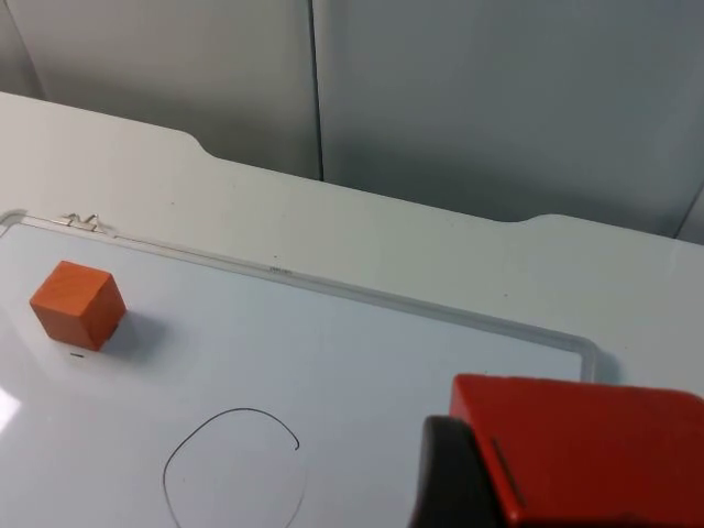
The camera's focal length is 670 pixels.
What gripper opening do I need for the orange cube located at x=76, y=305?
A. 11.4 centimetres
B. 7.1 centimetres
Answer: B.
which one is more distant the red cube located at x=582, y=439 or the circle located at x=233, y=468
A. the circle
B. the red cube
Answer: A.
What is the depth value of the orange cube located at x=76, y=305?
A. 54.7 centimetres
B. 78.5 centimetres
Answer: A.
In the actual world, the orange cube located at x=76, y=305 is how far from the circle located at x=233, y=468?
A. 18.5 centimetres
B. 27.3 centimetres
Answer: A.
